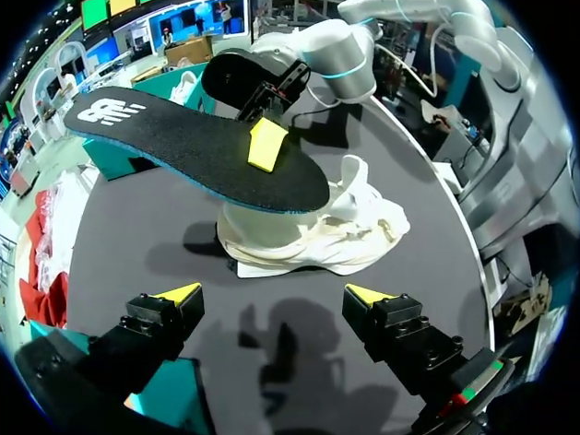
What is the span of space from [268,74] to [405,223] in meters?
0.276

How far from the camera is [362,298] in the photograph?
95mm

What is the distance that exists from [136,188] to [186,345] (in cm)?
35.0

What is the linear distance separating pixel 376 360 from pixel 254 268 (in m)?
0.221

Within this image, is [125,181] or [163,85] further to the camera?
[163,85]

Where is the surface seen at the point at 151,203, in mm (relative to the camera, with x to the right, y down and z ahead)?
(-282, -29, 326)

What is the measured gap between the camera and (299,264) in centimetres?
27.5

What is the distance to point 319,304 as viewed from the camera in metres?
0.260

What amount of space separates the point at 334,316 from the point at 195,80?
2.163 feet

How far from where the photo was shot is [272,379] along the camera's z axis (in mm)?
198

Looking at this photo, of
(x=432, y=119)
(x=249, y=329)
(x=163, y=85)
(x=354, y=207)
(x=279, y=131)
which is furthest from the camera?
(x=432, y=119)

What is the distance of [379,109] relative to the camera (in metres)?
0.593

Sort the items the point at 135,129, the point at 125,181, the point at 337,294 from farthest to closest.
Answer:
1. the point at 125,181
2. the point at 337,294
3. the point at 135,129

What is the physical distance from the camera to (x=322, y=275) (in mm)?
283

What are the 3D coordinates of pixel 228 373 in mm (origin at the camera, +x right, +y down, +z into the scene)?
(-82, 218, 196)

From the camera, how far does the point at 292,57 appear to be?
211 mm

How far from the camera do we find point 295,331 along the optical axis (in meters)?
0.238

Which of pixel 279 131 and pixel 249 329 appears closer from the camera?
pixel 279 131

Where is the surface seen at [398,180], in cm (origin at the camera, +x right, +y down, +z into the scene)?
(25.6, -8.7, 40.1)

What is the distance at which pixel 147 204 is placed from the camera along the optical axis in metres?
0.324

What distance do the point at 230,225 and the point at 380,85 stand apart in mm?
2915

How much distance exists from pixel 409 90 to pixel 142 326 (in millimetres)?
4605
